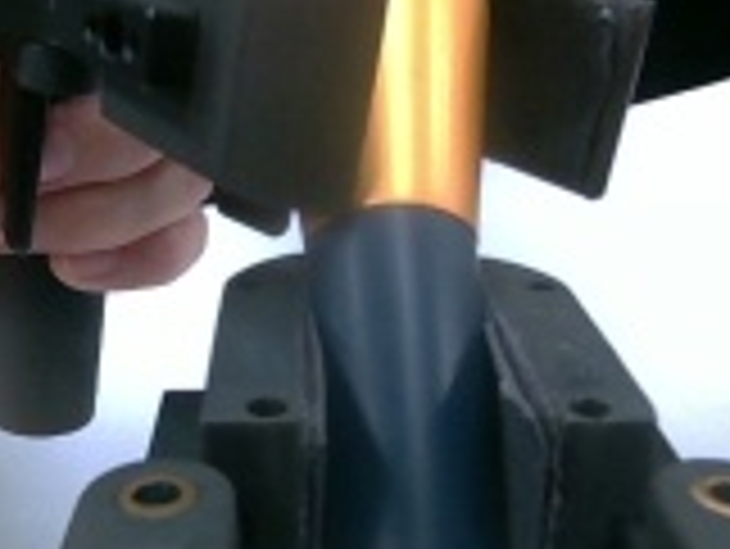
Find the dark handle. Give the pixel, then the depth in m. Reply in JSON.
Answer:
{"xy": [410, 419], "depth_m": 0.079}

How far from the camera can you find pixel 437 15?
0.09 meters

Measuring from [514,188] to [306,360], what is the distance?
0.42 meters

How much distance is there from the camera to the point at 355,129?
0.09 m

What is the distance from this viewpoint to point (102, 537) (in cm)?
6.0

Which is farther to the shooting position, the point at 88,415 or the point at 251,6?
the point at 88,415

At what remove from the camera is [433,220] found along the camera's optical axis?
3.29 inches

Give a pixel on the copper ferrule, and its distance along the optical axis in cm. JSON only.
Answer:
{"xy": [387, 11], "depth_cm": 9.1}

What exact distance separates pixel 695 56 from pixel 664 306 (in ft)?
2.29

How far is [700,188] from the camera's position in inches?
18.31

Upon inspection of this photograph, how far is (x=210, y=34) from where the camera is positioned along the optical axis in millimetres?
95

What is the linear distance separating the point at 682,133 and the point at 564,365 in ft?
1.59

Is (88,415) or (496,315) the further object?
(88,415)

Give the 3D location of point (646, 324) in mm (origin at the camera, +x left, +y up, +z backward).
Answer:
(-101, -18, -363)

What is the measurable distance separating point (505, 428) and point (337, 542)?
0.054 ft

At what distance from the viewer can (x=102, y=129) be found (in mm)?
171

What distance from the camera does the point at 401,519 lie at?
77 mm

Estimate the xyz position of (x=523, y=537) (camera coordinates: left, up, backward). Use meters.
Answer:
(-0.012, -0.020, -0.076)

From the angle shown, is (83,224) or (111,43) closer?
(111,43)
